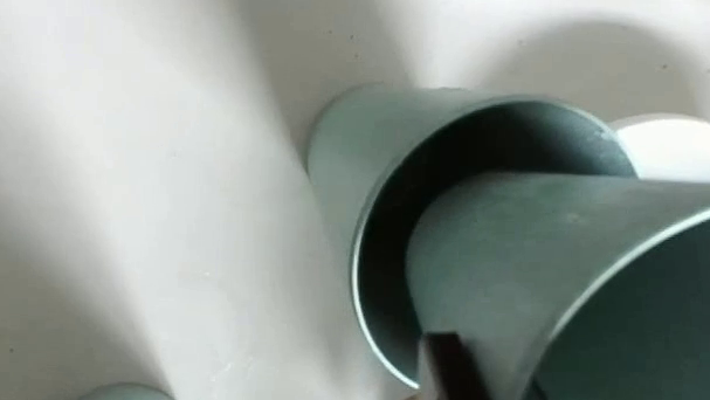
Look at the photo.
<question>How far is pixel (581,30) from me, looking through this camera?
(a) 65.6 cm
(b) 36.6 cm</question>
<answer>(b) 36.6 cm</answer>
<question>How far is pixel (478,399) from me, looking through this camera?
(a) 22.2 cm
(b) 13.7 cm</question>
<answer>(b) 13.7 cm</answer>
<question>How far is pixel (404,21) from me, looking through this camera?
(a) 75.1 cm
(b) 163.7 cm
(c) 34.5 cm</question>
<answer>(c) 34.5 cm</answer>
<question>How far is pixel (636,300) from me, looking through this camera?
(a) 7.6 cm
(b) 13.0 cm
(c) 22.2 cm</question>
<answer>(c) 22.2 cm</answer>
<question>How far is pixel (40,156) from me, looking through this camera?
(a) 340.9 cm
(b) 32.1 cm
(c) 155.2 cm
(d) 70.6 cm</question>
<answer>(b) 32.1 cm</answer>
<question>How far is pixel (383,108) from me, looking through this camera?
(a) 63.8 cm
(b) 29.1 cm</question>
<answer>(b) 29.1 cm</answer>
